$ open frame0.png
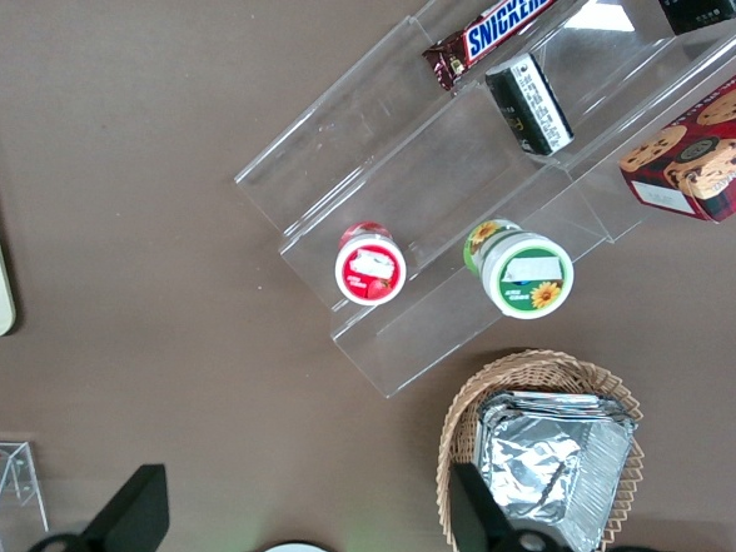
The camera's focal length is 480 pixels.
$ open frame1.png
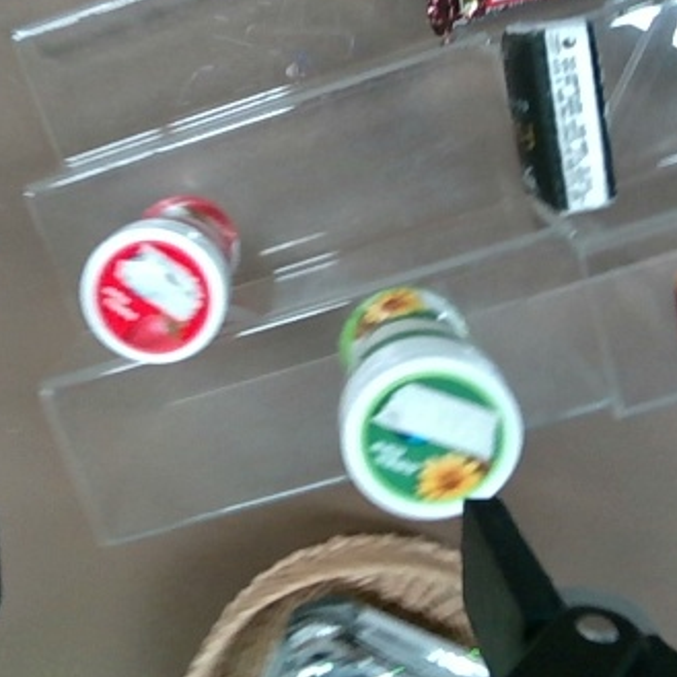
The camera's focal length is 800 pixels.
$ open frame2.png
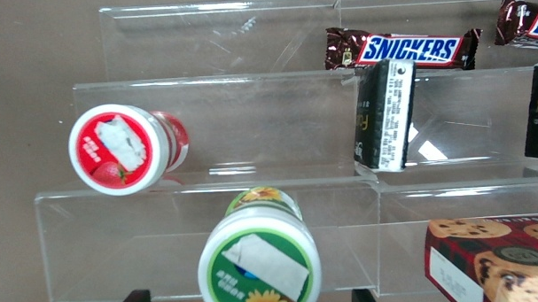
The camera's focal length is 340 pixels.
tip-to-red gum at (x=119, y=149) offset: Left by 8 centimeters / up by 6 centimeters / forward by 5 centimeters
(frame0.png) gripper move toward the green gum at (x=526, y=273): Right by 13 centimeters / up by 5 centimeters / forward by 16 centimeters
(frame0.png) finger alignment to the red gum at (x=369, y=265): Right by 3 centimeters / up by 5 centimeters
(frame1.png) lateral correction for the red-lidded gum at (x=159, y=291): Left by 4 centimeters
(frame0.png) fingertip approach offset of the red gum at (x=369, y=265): 22 centimeters
